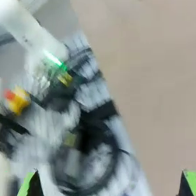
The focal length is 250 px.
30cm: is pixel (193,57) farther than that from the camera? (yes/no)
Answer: Yes
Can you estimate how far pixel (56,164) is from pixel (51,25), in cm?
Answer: Somewhere around 285.0cm.
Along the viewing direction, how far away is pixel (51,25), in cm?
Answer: 326.7cm.
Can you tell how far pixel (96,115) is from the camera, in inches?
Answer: It's roughly 28.4in from the lens.
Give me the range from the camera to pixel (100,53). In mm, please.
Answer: It's about 654mm away.
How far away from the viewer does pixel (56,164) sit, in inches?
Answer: I'd estimate 28.0in.
